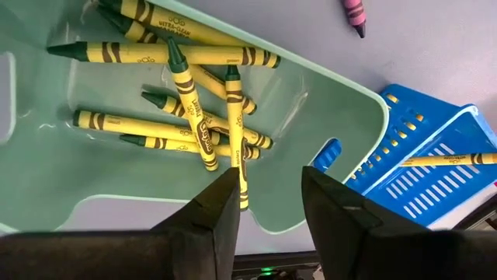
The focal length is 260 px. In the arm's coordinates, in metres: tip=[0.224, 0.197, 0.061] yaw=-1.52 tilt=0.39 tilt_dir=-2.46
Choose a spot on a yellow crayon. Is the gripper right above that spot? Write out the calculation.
Yellow crayon: pixel (474, 159)
Spot straight below the gripper: (246, 119)
Error right in the image: about 0.172 m
Error up in the image: about -0.049 m
Image right, in the arm's axes = (cos(yaw), sin(yaw)) = (cos(-1.52), sin(-1.52)) = (0.051, -0.999)
Image up, in the arm's axes = (-sin(yaw), cos(yaw)) = (0.999, 0.051)
Move = error right * image right + error up * image up = 0.172 * (0.051, -0.999) + (-0.049) * (0.999, 0.051) = (-0.040, -0.174) m
Target = tip + move = (0.224, 0.197) + (-0.040, -0.174) = (0.184, 0.023) m
Distance to move = sqrt((-0.040)^2 + (-0.174)^2) = 0.179 m
Lined up (within 0.02 m)? 0.179 >= 0.02, so no
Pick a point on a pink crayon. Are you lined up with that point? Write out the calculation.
Pink crayon: pixel (354, 12)
Spot straight below the gripper: (246, 119)
Error right in the image: about 0.065 m
Error up in the image: about 0.051 m
Image right, in the arm's axes = (cos(yaw), sin(yaw)) = (cos(-1.52), sin(-1.52)) = (0.051, -0.999)
Image up, in the arm's axes = (-sin(yaw), cos(yaw)) = (0.999, 0.051)
Move = error right * image right + error up * image up = 0.065 * (0.051, -0.999) + 0.051 * (0.999, 0.051) = (0.054, -0.062) m
Target = tip + move = (0.224, 0.197) + (0.054, -0.062) = (0.278, 0.135) m
Distance to move = sqrt(0.054^2 + (-0.062)^2) = 0.082 m
Lined up (within 0.02 m)? 0.082 >= 0.02, so no
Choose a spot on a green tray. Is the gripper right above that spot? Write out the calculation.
Green tray: pixel (66, 163)
Spot straight below the gripper: (246, 119)
Error right in the image: about -0.093 m
Error up in the image: about -0.002 m
Image right, in the arm's axes = (cos(yaw), sin(yaw)) = (cos(-1.52), sin(-1.52)) = (0.051, -0.999)
Image up, in the arm's axes = (-sin(yaw), cos(yaw)) = (0.999, 0.051)
Move = error right * image right + error up * image up = -0.093 * (0.051, -0.999) + (-0.002) * (0.999, 0.051) = (-0.007, 0.093) m
Target = tip + move = (0.224, 0.197) + (-0.007, 0.093) = (0.217, 0.290) m
Distance to move = sqrt((-0.007)^2 + 0.093^2) = 0.093 m
Lined up (within 0.02 m)? 0.093 >= 0.02, so no
